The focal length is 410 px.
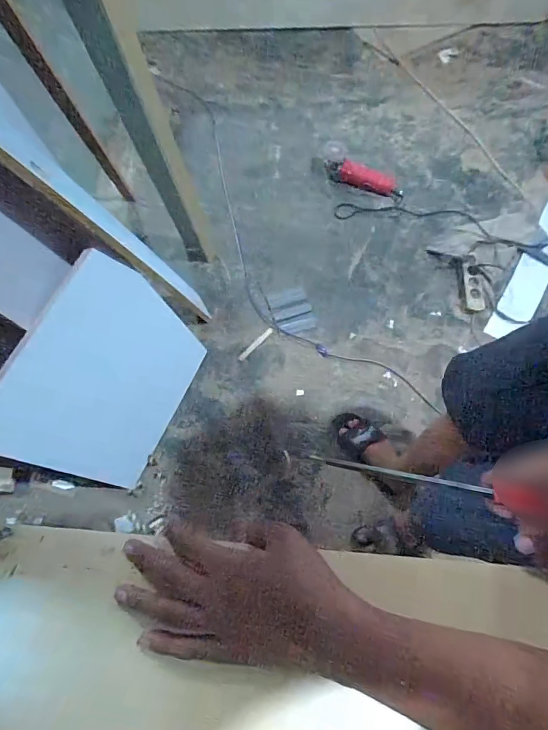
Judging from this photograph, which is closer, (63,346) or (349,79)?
(63,346)

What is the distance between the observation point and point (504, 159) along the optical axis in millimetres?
1418

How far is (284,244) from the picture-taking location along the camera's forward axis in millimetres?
1345

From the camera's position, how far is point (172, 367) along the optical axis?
115.6 centimetres

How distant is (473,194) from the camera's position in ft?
4.50

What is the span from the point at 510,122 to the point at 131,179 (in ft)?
4.44

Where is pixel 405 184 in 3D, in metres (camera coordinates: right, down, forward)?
(0.446, -0.613, 1.377)

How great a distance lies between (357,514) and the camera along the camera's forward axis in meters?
1.06

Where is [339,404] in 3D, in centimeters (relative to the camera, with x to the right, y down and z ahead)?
(18.7, 11.4, 116.1)

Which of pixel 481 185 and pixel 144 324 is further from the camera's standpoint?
pixel 481 185

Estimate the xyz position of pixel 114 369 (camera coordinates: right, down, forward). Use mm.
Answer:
(-427, 13, 1082)

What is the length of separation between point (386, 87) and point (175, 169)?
0.84 m

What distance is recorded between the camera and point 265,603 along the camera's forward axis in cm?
31.7

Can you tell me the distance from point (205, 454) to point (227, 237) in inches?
27.69

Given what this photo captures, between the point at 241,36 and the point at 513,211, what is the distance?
117.8cm

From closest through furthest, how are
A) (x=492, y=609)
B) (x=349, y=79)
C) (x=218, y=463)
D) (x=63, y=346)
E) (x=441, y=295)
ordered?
(x=492, y=609), (x=63, y=346), (x=218, y=463), (x=441, y=295), (x=349, y=79)

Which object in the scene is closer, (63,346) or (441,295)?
(63,346)

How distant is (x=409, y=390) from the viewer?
1.17m

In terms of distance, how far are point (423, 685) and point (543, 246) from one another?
140.8cm

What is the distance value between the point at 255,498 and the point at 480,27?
1896mm

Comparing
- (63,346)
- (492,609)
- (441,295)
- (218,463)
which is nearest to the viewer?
(492,609)

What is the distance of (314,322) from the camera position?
1.23 m

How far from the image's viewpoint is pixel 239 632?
0.30 metres
